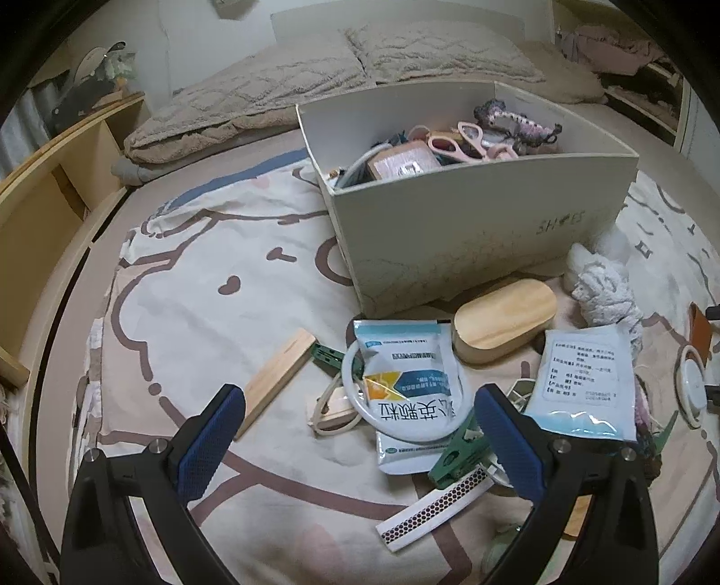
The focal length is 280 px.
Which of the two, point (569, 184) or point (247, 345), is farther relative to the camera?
point (247, 345)

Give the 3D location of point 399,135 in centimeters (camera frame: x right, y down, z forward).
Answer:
(4.4, -18.3, 24.8)

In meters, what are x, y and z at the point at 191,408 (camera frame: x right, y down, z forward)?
(-0.130, 0.078, 0.178)

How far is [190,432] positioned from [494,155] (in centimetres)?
29.9

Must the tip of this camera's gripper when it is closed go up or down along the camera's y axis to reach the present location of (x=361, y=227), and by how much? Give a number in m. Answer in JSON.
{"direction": "up", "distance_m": 0.077}

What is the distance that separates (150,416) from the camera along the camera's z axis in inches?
6.64

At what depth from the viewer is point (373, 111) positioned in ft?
0.98

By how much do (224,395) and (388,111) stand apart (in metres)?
0.38

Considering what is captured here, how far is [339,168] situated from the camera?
35.1cm

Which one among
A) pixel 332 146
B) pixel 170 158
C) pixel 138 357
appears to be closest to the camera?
pixel 138 357

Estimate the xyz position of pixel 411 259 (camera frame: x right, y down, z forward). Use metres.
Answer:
(0.033, -0.031, 0.169)

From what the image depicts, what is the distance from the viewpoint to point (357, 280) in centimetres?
17.3

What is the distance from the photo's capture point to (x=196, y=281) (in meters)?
0.26

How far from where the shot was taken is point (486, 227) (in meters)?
0.16

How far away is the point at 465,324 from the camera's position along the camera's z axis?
0.17m

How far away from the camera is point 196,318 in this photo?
0.756ft

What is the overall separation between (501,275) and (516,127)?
0.777ft

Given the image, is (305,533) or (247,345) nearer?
(305,533)

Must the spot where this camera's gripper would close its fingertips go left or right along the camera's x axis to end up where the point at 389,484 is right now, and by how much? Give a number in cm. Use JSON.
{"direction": "right", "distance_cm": 1.8}

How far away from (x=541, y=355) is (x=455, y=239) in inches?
4.10

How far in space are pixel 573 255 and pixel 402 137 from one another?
0.20m

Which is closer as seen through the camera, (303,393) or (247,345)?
(303,393)

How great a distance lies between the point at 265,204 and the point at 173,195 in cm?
31.9

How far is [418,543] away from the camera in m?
0.11

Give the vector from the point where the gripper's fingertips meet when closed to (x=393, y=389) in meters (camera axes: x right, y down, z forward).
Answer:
(0.020, 0.010, 0.018)

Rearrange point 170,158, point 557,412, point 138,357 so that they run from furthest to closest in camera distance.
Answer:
point 170,158 → point 138,357 → point 557,412

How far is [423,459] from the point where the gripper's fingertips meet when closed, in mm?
56
